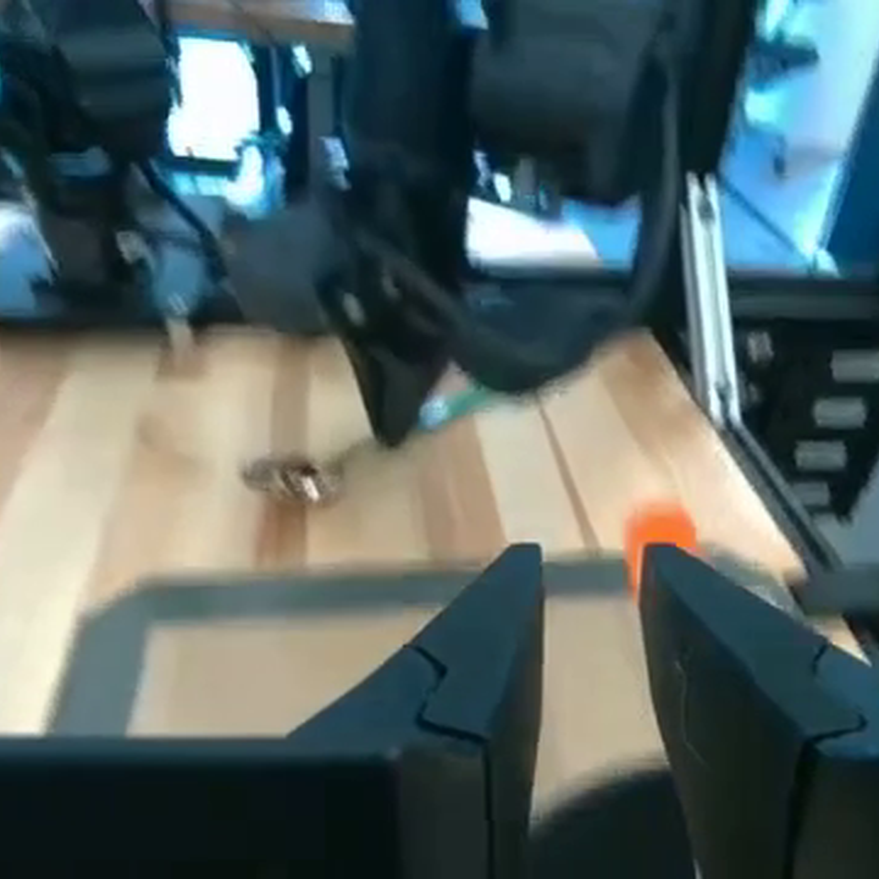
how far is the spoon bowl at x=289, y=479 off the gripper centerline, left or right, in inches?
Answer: left by 5.1
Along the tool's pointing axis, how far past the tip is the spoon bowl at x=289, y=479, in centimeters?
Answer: 27.1
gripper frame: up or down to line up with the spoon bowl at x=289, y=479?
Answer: down
